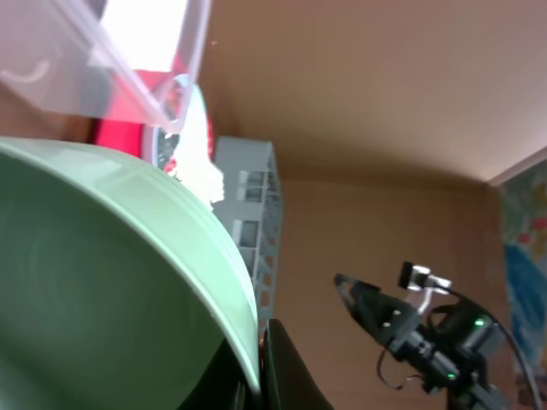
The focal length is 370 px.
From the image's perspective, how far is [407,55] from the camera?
64.0 centimetres

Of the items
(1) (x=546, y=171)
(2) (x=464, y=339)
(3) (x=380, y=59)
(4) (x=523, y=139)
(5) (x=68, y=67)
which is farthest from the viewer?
(1) (x=546, y=171)

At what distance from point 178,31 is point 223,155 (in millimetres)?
440

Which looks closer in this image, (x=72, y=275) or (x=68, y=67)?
(x=72, y=275)

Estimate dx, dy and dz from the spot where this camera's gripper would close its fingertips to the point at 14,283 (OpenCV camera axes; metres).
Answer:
(-0.078, -0.009, 0.019)

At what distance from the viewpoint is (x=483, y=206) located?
1176 mm

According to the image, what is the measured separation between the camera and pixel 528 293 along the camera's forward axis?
2142 mm

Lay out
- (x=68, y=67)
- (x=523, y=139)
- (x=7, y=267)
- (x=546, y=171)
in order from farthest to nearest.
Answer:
1. (x=546, y=171)
2. (x=523, y=139)
3. (x=68, y=67)
4. (x=7, y=267)

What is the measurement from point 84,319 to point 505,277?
1.263 metres

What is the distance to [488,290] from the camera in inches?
43.88

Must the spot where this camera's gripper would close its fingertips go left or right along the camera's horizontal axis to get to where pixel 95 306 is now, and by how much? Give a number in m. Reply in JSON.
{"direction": "left", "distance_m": 0.056}

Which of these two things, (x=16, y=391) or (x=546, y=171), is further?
(x=546, y=171)

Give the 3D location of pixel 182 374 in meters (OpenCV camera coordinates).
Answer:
(-0.031, 0.059, 0.126)

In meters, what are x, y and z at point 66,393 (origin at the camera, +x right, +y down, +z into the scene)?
(-0.071, 0.065, 0.123)

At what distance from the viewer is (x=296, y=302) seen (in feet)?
3.743

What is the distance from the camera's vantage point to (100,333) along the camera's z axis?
0.407 feet

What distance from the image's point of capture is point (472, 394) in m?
0.512

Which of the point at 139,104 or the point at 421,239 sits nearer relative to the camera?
the point at 139,104

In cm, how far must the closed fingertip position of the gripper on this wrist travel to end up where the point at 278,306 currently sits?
107.9

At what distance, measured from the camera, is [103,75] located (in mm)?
182

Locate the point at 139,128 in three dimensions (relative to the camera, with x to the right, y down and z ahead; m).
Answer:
(-0.140, -0.080, 0.381)

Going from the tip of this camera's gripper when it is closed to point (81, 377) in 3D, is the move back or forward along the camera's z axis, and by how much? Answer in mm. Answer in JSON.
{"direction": "forward", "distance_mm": 29}

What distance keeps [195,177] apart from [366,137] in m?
0.595

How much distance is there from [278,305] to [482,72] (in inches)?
31.72

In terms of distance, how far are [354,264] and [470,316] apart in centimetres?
63.3

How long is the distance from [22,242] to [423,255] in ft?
3.902

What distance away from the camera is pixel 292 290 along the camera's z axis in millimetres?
1151
